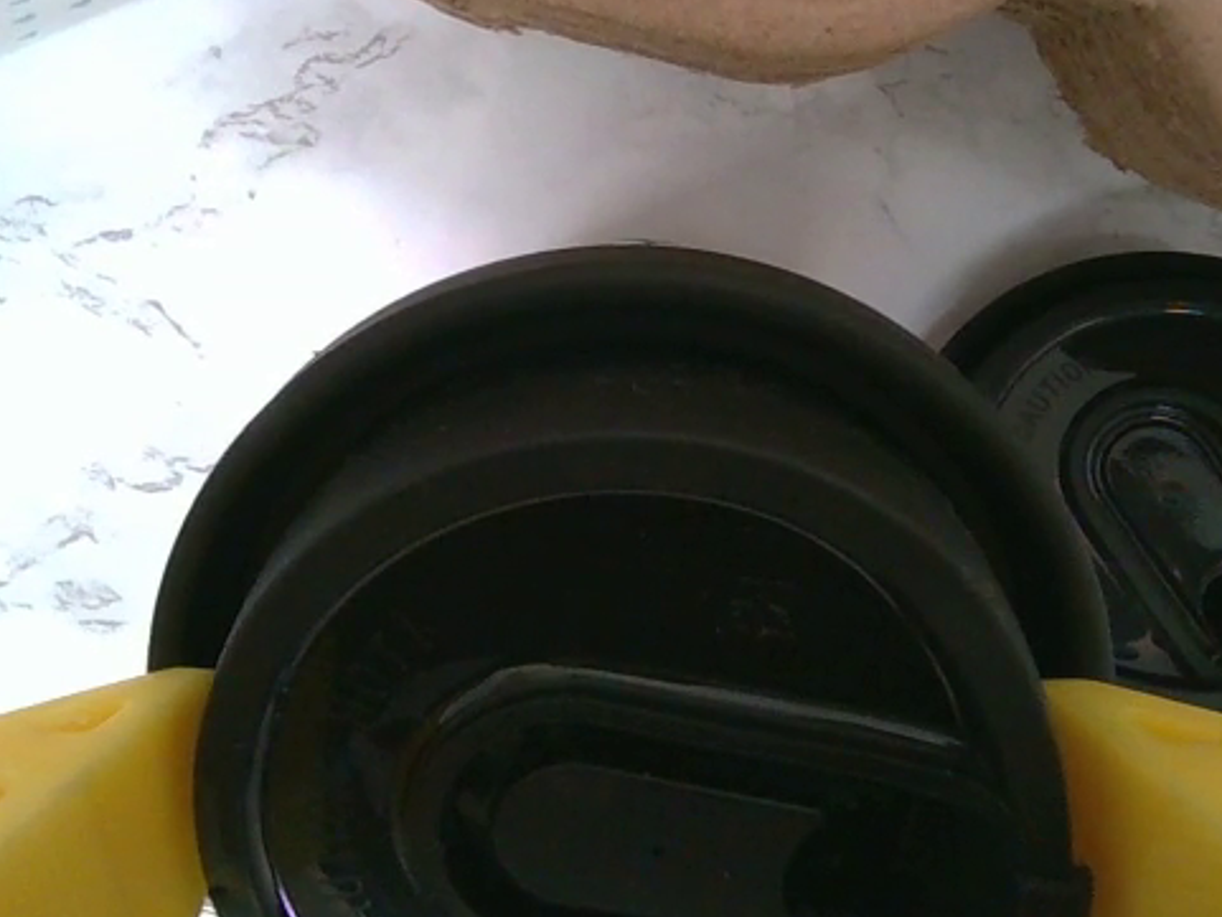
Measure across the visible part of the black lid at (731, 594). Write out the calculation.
True size ~ 7.4 cm
Edges: (242, 594), (1096, 594)
Apparent size = 1096 - 242 = 854 px
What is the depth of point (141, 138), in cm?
18.9
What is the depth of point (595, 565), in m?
0.077
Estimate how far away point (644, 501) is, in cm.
7.5
